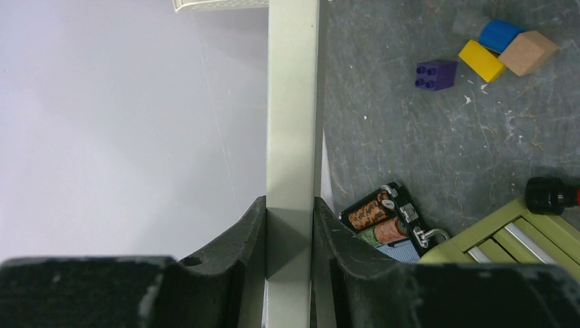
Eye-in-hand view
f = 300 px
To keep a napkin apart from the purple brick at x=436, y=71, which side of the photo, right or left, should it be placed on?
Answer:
left
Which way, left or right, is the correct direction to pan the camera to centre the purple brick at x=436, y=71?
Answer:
right
